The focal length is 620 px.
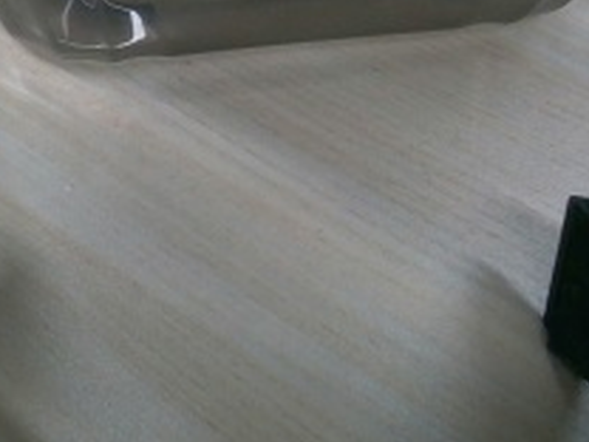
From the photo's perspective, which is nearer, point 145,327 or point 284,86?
point 145,327

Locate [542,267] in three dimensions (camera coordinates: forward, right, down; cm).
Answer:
(11.5, 4.2, 0.8)

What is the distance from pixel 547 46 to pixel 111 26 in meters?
0.089

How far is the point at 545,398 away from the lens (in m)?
0.107

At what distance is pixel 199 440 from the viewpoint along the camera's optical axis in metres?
0.096

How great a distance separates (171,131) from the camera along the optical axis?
0.114 m

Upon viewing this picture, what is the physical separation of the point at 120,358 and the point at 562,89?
0.099 m

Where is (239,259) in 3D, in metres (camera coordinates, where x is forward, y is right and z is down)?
(0.107, -0.010, 0.007)

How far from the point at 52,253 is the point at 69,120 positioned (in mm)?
26

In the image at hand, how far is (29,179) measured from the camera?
10.5 cm

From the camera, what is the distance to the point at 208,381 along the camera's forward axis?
0.325 feet

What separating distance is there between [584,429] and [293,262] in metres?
0.052

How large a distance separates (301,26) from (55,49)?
0.164 feet

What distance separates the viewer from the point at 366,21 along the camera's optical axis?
0.417ft

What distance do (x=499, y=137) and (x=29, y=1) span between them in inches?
3.78

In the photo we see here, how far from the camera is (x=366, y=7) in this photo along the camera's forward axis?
0.128 m

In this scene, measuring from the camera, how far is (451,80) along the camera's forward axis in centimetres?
12.8

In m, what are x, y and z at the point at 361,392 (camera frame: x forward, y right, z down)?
(0.102, 0.010, 0.027)

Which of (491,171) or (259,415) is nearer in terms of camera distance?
(259,415)

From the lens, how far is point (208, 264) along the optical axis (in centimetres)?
10.6
